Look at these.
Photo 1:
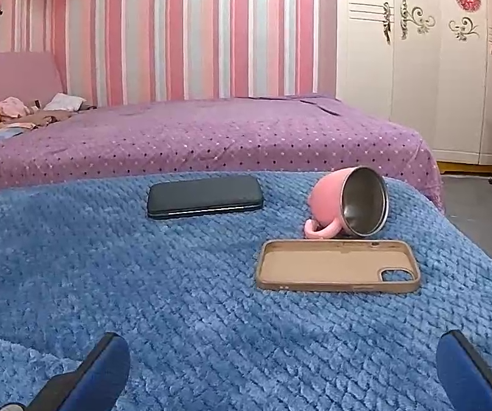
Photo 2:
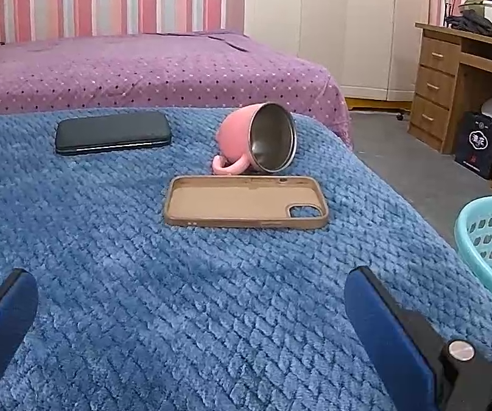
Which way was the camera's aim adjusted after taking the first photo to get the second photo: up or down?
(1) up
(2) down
(2)
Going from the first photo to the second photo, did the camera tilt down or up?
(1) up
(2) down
(2)
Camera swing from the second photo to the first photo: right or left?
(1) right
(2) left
(2)
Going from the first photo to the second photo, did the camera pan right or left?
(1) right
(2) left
(1)
